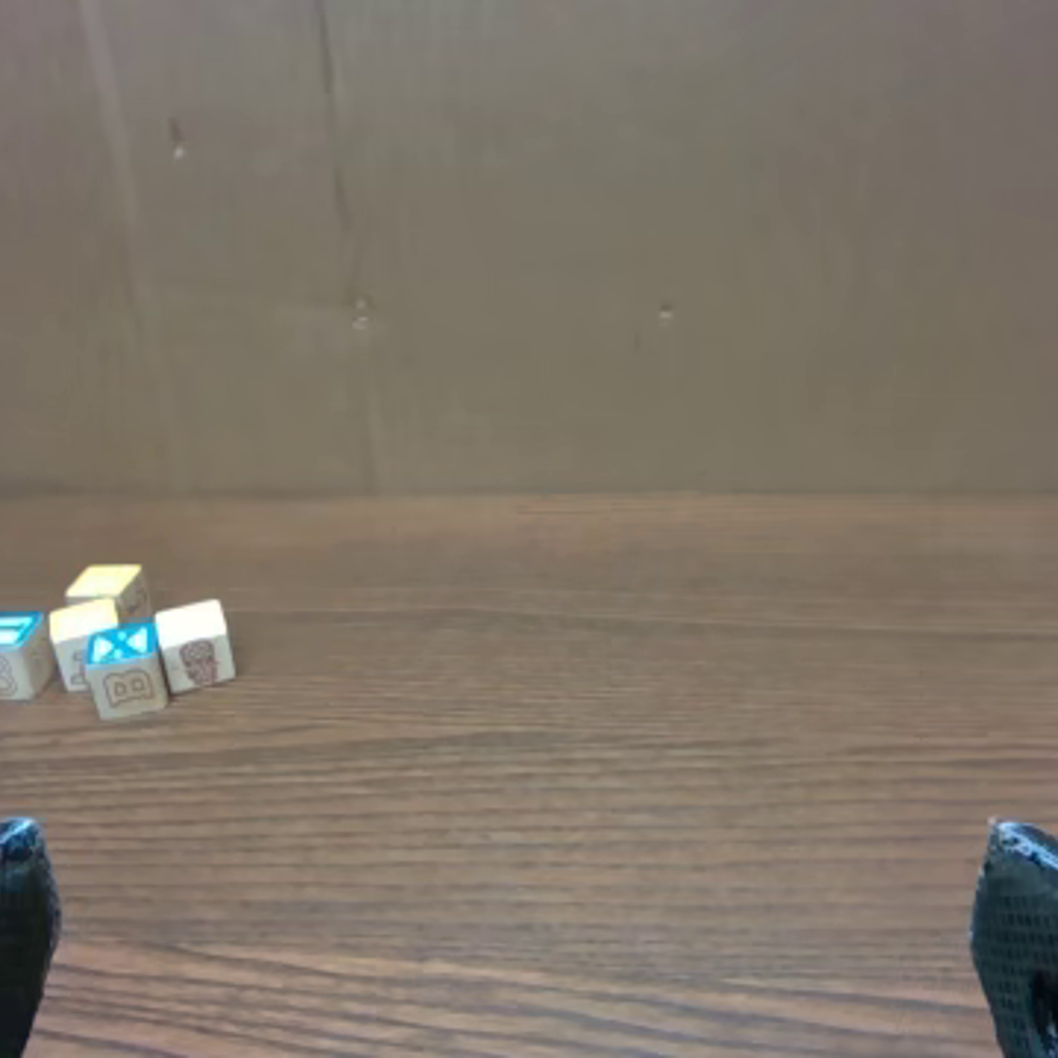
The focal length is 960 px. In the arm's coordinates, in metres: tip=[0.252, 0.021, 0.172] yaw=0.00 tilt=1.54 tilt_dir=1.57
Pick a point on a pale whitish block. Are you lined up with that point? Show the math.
Pale whitish block: pixel (195, 630)
Spot straight below the gripper: below the picture
Offset right in the picture ≈ -0.155 m
Offset up in the picture ≈ 0.306 m
Picture right, in the arm's axes = (cos(yaw), sin(yaw)) = (cos(0.00), sin(0.00)) = (1.000, 0.000)
Picture up, in the arm's axes = (-sin(yaw), cos(yaw)) = (0.000, 1.000)
Move = offset right × picture right + offset up × picture up = -0.155 × (1.000, 0.000) + 0.306 × (0.000, 1.000) = (-0.155, 0.306) m
Goal = tip + move = (0.252, 0.021) + (-0.155, 0.306) = (0.097, 0.327) m
Length of the move = √((-0.155)² + 0.306²) = 0.343 m
Lined up (within 0.02 m)? 0.343 ≥ 0.02, so no
